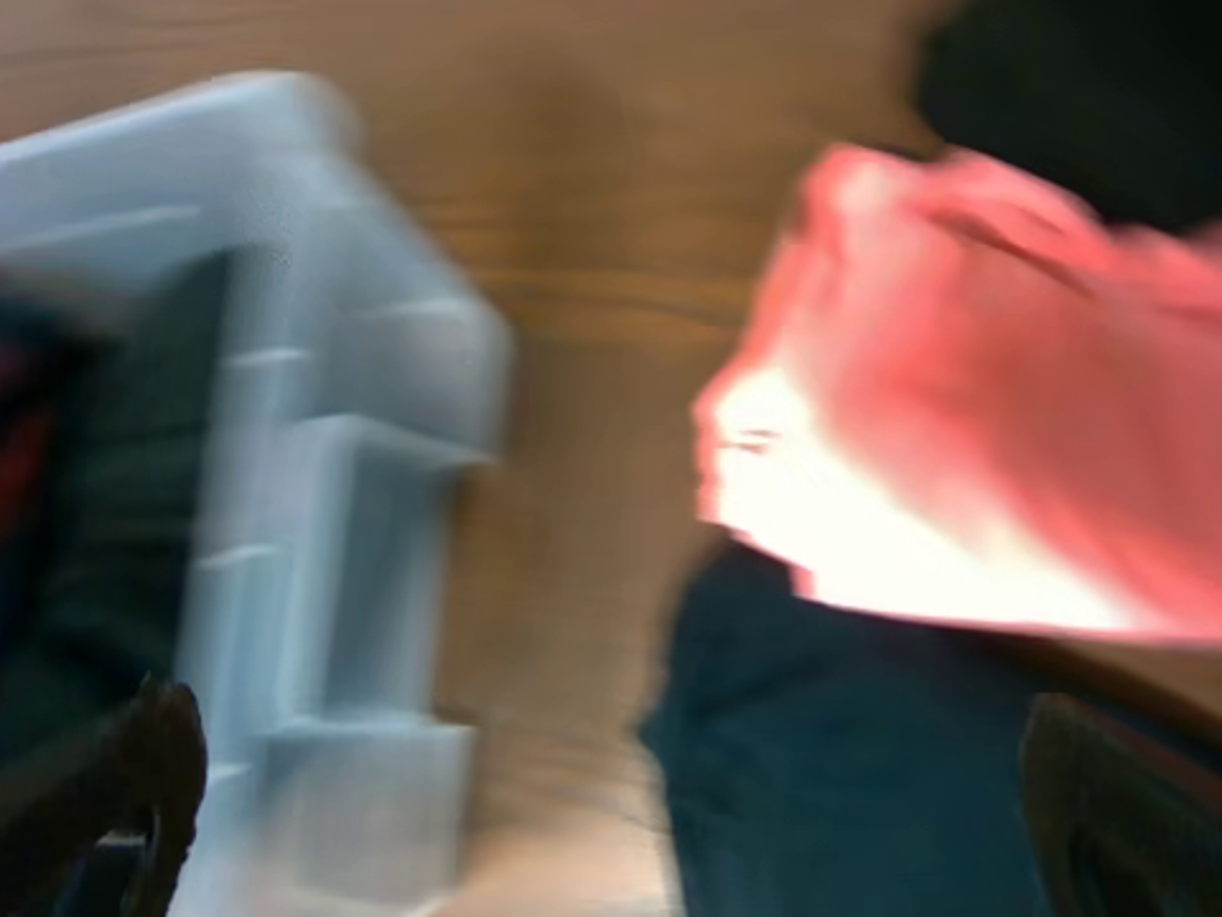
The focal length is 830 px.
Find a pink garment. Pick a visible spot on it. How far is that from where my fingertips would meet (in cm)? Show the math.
Where the fingertips would meet: at (609, 758), depth ~ 9.5 cm
Pink garment: at (1062, 429), depth ~ 20.9 cm
Ahead = object depth - fingertip depth = 20.9 - 9.5 = 11.4 cm
Right of the fingertips ~ 11.5 cm
Down from the fingertips ~ -4.1 cm
Distance = sqrt(ahead**2 + right**2 + down**2) = sqrt(11.4**2 + 11.5**2 + (-4.1)**2) = 16.7 cm
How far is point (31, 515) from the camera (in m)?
0.317
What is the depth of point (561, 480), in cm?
31.7
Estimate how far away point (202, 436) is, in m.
0.304
